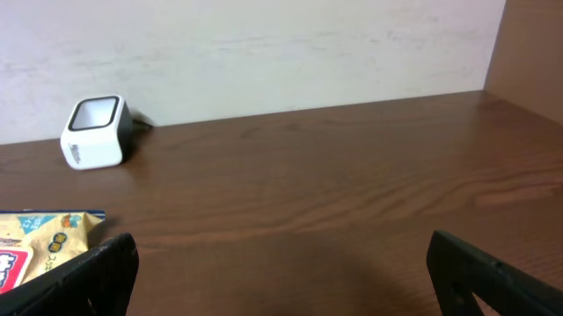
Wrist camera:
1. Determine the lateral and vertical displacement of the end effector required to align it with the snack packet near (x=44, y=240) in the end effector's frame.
9.2 inches left, 4.7 inches down.
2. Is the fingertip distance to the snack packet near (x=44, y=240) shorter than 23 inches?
Yes.
